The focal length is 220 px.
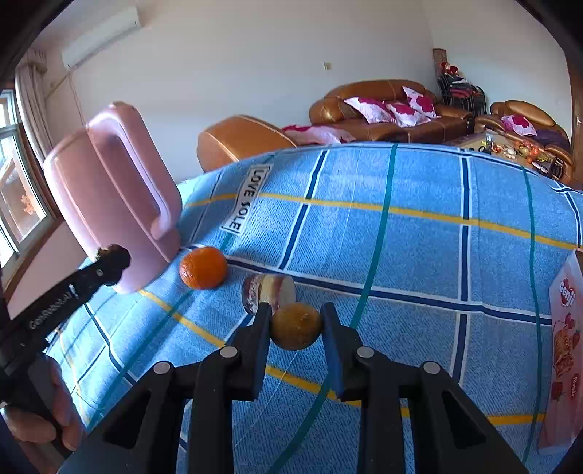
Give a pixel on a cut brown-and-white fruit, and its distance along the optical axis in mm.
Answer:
(268,292), 149 mm

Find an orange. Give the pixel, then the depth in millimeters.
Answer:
[203,268], 189 millimeters

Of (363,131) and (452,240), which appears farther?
(363,131)

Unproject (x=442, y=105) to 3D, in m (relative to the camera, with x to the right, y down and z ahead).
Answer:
(2.081, -2.039, 2.104)

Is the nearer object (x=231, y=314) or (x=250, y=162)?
(x=231, y=314)

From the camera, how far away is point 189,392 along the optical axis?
0.199 feet

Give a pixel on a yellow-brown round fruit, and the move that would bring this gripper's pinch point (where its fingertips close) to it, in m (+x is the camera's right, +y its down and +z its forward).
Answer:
(296,327), offset (0.000, 0.000, -0.028)

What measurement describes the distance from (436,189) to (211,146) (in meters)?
1.152

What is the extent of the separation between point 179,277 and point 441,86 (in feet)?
13.519

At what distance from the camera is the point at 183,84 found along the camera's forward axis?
139.1 centimetres

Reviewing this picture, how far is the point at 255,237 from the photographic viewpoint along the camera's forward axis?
8.93 inches

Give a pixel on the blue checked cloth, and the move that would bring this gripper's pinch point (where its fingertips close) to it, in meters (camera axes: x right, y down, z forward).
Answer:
[419,255], offset (0.101, -0.033, 0.032)

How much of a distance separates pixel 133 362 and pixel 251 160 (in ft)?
0.928

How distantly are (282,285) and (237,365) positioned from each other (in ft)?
0.273

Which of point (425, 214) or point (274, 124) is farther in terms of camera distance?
point (274, 124)

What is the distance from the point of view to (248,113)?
1834 mm

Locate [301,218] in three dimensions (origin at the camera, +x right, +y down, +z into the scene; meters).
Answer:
(0.007, -0.032, 0.218)

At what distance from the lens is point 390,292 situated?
0.153m

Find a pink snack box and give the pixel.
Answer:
(565, 346)

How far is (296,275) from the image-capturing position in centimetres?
19.1

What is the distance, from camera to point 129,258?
149 mm

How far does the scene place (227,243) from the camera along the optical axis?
0.240 metres
